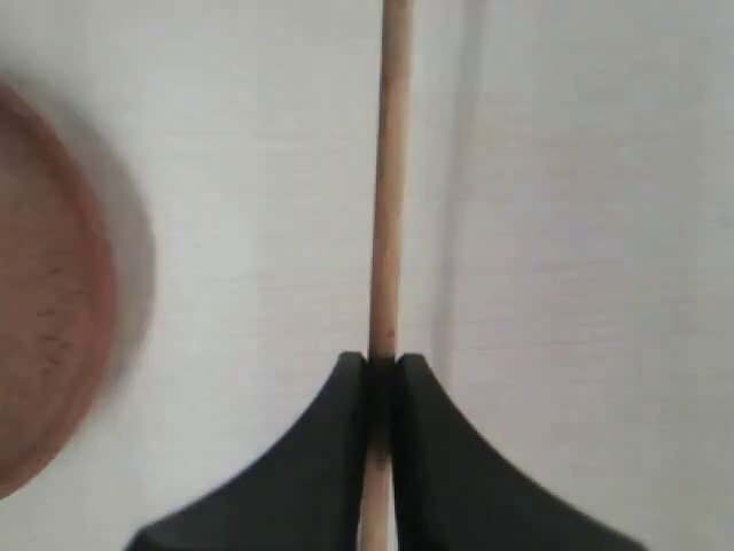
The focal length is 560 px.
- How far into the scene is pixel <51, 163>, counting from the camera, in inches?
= 6.9
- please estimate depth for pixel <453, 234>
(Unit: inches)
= 7.4
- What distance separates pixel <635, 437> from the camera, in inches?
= 7.9
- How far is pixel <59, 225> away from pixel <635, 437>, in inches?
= 8.1
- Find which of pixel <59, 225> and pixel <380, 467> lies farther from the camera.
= pixel <59, 225>
